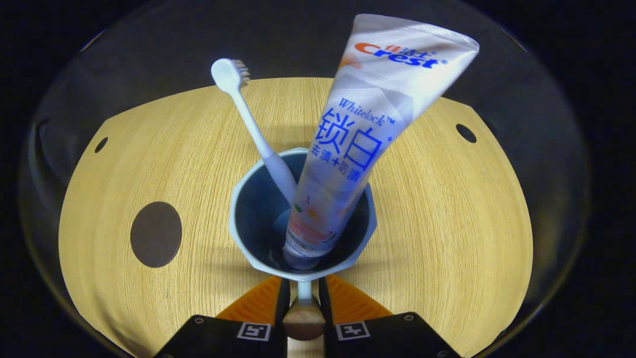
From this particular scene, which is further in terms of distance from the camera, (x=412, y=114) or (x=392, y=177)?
(x=392, y=177)

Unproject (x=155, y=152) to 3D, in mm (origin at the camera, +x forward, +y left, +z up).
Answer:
(236, 274, 59)

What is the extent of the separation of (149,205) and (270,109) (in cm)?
25.5

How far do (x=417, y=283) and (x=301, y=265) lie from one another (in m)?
0.15

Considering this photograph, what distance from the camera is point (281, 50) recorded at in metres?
0.27

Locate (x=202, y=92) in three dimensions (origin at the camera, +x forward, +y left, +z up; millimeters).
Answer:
(322, 242, 221)

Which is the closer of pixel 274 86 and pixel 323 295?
pixel 323 295

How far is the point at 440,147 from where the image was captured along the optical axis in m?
0.27

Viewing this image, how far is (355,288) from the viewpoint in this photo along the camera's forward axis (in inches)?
4.16

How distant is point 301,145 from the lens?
0.26 meters

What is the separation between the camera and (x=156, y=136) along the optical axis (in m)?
0.26

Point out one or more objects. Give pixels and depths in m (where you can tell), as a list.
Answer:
- white toothbrush (254, 127)
- pale blue cup (251, 252): 0.091 m
- dark round coaster (156, 234): 0.167 m
- desktop (454, 240): 0.192 m
- white toothpaste tube (358, 133): 0.058 m

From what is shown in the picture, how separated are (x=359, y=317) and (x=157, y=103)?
563 mm

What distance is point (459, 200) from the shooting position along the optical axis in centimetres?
22.3

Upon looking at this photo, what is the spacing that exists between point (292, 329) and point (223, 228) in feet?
0.49

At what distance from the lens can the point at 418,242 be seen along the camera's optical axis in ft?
0.62

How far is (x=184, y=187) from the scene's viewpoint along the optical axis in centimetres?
20.6

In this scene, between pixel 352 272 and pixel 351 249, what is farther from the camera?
pixel 352 272
